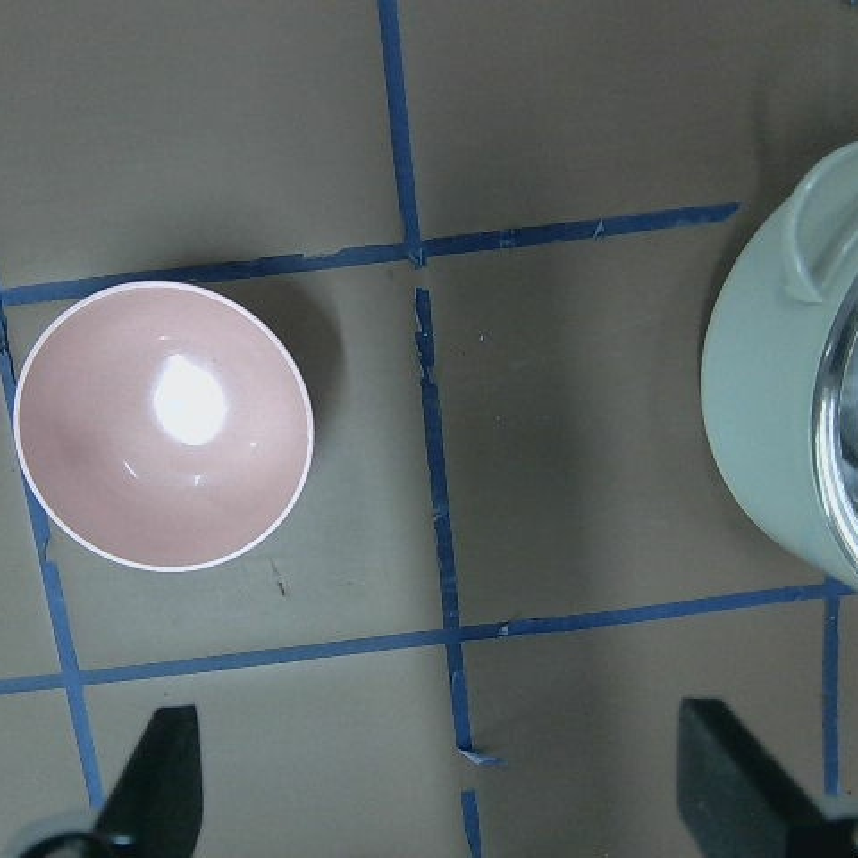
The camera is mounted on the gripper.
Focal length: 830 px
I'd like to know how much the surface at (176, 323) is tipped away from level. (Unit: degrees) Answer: Approx. 55°.
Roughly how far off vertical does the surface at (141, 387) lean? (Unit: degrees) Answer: Approx. 77°.
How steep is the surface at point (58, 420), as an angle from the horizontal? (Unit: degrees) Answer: Approx. 68°.
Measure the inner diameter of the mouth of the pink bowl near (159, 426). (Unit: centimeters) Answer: Approx. 13.9 centimetres.
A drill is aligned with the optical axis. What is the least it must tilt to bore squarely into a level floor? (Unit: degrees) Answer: Approx. 13°.
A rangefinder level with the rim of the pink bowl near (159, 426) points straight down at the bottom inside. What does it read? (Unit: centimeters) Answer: Approx. 6.3 centimetres.
